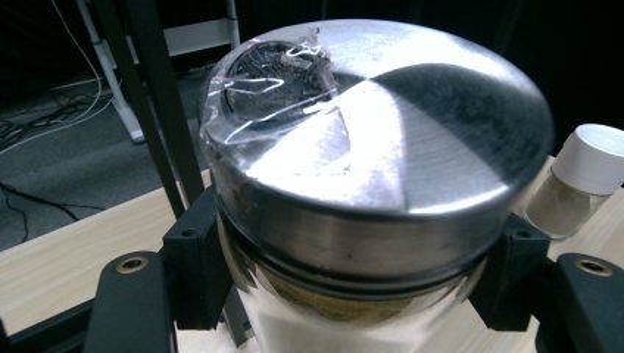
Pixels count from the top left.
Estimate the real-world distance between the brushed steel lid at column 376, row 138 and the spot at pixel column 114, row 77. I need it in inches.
75.1 inches.
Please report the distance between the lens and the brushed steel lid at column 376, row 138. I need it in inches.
2.3 inches.
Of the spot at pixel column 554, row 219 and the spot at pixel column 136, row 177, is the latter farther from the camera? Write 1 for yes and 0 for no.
1
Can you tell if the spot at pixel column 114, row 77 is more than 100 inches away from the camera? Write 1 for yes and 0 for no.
0
